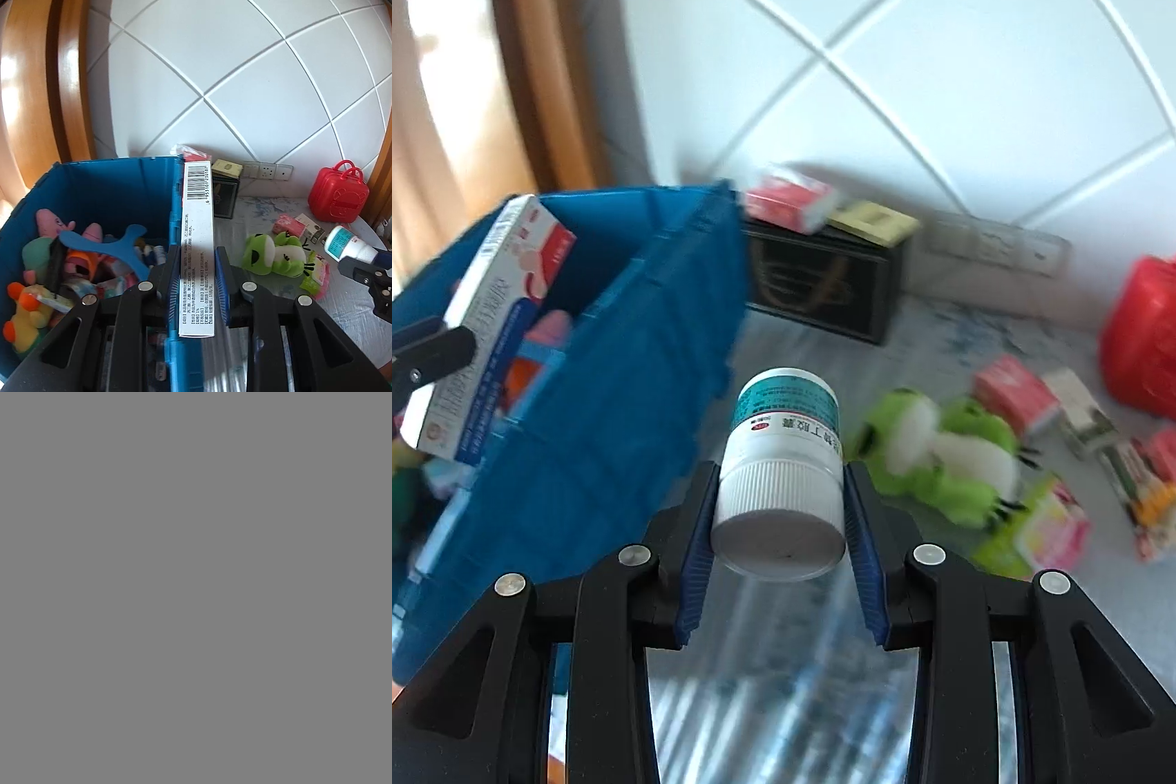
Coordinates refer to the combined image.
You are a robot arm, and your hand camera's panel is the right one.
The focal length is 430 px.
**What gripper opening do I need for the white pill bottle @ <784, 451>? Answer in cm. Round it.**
3

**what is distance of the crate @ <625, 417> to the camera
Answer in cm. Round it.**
33

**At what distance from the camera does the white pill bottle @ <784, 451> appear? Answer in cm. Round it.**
10

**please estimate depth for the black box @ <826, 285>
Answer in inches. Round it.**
26

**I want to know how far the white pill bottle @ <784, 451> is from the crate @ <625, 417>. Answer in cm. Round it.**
26

